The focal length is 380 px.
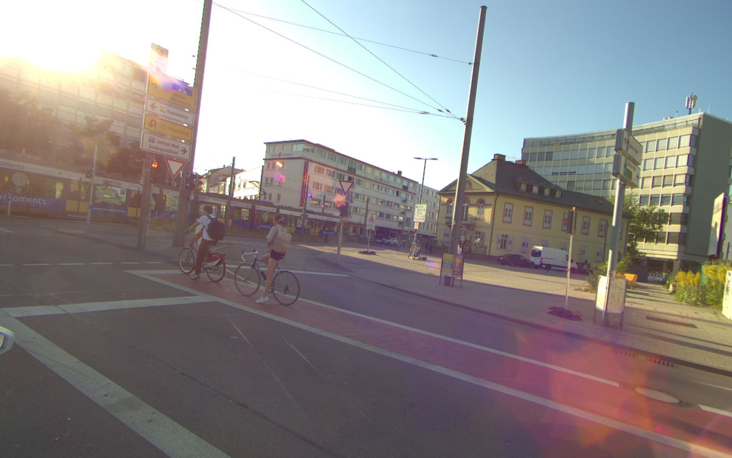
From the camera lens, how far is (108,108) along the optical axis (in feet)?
157

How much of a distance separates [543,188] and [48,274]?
57442 mm

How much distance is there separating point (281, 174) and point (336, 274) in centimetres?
5650

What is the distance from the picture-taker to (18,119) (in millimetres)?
36827

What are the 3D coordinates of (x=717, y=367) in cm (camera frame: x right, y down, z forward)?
(665, 234, 716)

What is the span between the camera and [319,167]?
68898 mm

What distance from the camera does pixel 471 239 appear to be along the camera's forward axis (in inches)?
2080

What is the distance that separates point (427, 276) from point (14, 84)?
50257mm

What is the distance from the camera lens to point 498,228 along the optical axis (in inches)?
2002

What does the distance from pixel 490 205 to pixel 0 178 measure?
156 feet

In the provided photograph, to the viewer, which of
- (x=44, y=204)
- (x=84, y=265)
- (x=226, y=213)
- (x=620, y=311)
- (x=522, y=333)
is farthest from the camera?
(x=226, y=213)

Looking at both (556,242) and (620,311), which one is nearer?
(620,311)

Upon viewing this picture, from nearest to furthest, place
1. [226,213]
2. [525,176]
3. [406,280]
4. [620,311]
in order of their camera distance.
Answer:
[620,311], [406,280], [226,213], [525,176]

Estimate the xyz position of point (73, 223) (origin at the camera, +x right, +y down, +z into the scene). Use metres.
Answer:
(-16.79, -0.87, 21.43)

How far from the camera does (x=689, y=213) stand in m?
64.0

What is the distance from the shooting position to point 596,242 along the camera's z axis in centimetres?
5680

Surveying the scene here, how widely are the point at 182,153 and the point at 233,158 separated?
1879 cm

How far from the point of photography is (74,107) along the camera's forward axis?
45363mm

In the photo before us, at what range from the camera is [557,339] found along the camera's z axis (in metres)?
8.08

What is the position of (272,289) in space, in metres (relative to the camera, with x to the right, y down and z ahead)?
(-1.97, 1.00, 7.75)

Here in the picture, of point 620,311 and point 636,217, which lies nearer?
point 620,311

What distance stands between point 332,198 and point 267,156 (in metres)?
14.4

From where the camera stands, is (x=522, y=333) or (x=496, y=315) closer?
(x=522, y=333)
